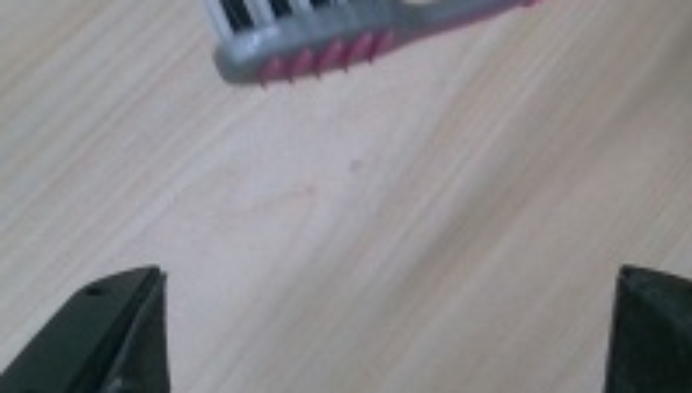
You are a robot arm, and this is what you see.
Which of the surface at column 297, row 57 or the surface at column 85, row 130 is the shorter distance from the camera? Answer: surface at column 297, row 57
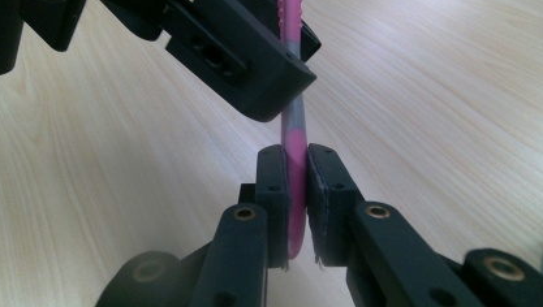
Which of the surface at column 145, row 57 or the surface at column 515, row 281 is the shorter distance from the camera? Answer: surface at column 515, row 281
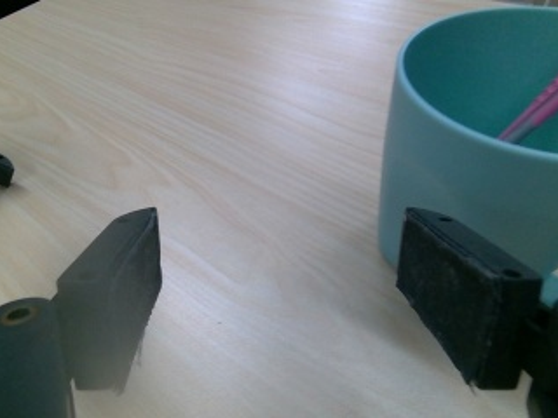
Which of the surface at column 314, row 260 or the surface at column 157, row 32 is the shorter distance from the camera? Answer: surface at column 314, row 260
